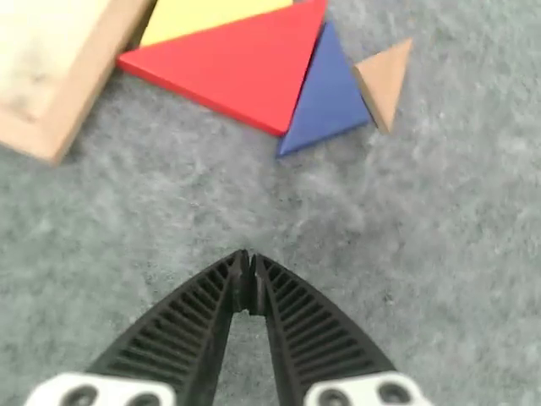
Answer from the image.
Q: camera to the red triangle at (x=241, y=63) distance pls
Give it in cm. Round it.
A: 15
Q: camera to the spot at (x=433, y=183) distance pls
Give it in cm. Round it.
A: 19
Q: Depth estimate for the spot at (x=523, y=289), please. Give it in cm. Round it.
A: 20
Q: From the camera, how far is the spot at (x=363, y=41) (cm)? Round it.
A: 19
